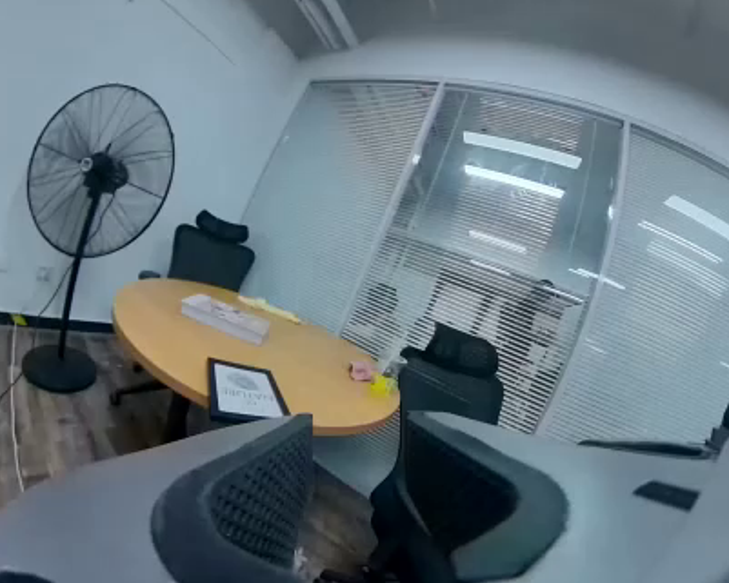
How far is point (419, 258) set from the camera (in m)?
1.38

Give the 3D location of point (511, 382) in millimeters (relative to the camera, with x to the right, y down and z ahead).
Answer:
(666, 416, 1137)

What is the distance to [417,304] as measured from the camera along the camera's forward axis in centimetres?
135.9

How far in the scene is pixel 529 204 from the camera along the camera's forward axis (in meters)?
1.20

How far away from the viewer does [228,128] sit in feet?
5.44

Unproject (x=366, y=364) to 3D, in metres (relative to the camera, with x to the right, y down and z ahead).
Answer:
(0.007, 0.260, 0.963)

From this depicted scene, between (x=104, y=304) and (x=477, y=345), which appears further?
(x=104, y=304)

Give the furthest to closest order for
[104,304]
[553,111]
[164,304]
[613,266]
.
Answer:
[104,304]
[553,111]
[613,266]
[164,304]

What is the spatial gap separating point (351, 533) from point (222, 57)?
2894mm

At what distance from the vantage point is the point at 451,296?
1.30 metres

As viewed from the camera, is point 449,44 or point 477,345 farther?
point 449,44

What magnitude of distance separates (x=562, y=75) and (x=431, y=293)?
1534mm

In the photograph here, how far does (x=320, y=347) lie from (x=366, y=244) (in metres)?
0.67

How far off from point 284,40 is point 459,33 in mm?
1402

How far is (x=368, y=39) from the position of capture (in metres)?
1.71

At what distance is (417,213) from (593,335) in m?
1.04

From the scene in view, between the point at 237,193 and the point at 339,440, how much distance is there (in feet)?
5.98

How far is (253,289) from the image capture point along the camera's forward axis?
1.74 metres

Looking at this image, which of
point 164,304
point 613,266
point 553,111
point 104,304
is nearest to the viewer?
point 164,304

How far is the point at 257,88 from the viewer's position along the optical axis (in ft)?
5.64

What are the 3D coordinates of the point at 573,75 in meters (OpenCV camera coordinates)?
(1.240, -1.254, 1.115)

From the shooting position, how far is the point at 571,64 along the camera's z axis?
1120mm

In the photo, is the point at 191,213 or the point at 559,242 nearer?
the point at 559,242
